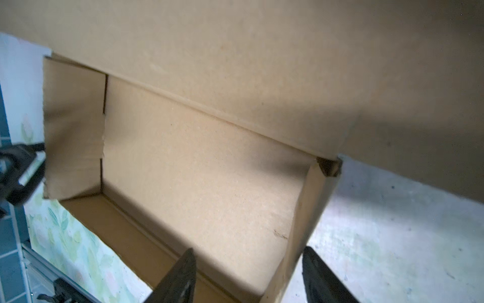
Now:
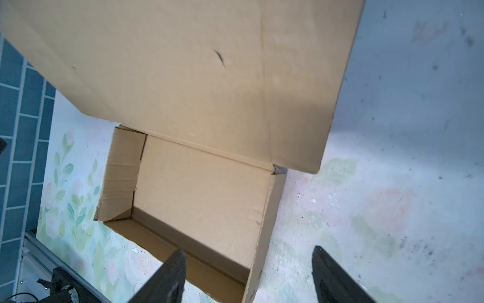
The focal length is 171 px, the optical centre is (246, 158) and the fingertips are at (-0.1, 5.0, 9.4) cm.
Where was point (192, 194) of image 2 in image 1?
[181, 174]
